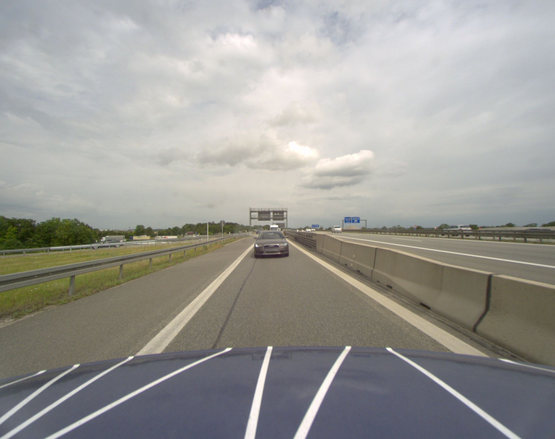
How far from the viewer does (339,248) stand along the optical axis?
1055cm

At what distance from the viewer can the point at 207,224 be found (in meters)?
25.4

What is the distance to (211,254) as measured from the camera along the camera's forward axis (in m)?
16.5

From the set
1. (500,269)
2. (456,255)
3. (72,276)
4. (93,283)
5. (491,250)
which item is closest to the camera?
(72,276)

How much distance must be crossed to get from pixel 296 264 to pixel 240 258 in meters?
3.98

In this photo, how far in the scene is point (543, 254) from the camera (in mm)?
11748

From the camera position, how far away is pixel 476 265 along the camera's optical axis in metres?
9.19

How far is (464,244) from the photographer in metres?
18.5

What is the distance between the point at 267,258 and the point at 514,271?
9.96 metres

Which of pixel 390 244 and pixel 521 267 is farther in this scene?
pixel 390 244

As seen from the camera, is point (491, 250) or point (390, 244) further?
point (390, 244)

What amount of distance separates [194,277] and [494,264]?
11633 mm

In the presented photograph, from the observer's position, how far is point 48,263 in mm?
14871

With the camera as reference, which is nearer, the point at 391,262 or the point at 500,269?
the point at 391,262

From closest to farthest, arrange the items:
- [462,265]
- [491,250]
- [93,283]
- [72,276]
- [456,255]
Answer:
[72,276] → [93,283] → [462,265] → [456,255] → [491,250]

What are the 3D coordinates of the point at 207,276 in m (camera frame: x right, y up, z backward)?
(-2.60, -2.10, -8.31)

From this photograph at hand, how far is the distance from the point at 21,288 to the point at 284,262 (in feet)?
28.4

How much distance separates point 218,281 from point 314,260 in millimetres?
5538

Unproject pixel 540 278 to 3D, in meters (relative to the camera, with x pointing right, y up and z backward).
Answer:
(7.62, -1.71, -6.89)

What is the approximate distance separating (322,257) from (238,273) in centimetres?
554

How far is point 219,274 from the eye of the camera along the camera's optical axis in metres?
8.71

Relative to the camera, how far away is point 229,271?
9281 mm

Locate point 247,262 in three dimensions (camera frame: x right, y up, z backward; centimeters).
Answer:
(-156, -219, -1170)
